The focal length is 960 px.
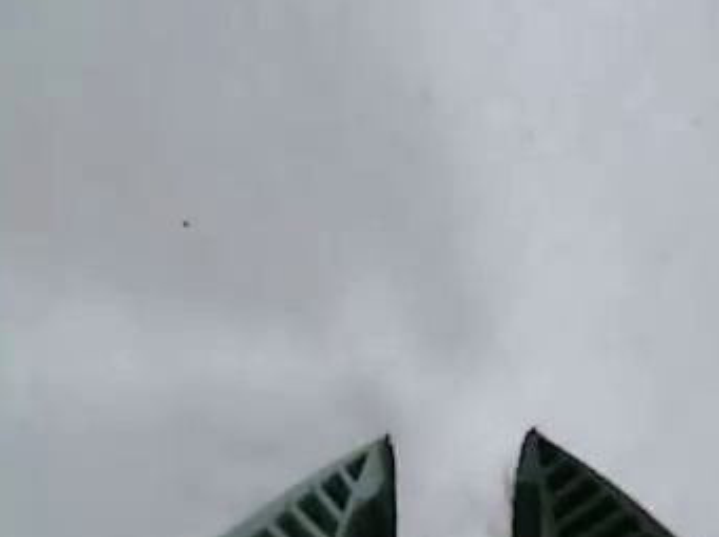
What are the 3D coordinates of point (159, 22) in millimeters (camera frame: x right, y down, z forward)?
(-30, -37, 147)

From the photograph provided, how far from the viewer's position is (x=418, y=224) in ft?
0.504

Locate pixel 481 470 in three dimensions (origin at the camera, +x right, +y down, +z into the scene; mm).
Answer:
(21, 35, 164)

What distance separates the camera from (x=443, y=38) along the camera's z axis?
0.146 metres

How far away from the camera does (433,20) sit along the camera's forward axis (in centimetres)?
14.6

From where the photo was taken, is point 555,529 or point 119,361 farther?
point 119,361

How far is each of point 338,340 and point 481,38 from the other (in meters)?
0.053

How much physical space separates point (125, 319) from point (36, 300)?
0.014m

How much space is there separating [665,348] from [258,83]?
0.260ft

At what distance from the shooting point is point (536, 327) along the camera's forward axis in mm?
157

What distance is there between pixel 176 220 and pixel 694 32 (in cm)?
8.6

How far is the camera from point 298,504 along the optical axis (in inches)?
4.40

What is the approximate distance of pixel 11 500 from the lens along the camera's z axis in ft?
0.550

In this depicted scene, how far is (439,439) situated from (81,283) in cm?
6.4

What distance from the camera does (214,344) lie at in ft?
0.523

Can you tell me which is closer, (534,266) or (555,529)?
(555,529)

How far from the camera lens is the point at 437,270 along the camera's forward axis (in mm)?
155

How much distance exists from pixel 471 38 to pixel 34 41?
0.065 metres

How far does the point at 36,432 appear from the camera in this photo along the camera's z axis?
0.539 ft

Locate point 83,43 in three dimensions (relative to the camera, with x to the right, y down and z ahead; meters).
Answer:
(-0.041, -0.034, 0.148)
